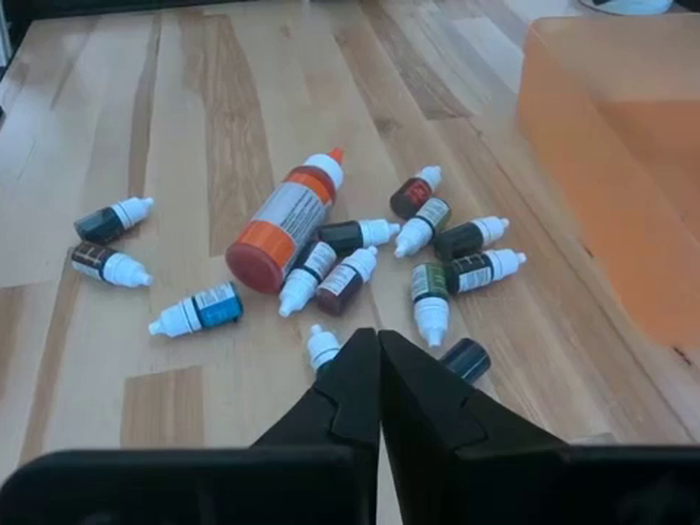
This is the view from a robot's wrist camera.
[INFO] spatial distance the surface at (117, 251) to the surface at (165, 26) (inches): 14.1
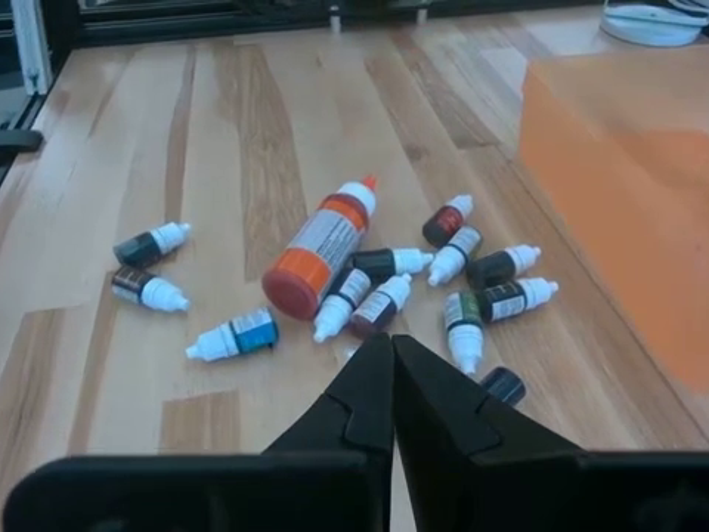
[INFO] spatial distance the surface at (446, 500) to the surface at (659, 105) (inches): 17.7
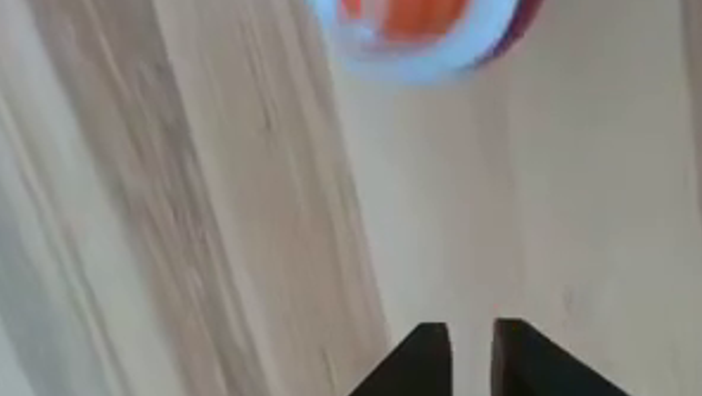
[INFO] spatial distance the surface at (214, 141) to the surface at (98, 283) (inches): 2.6
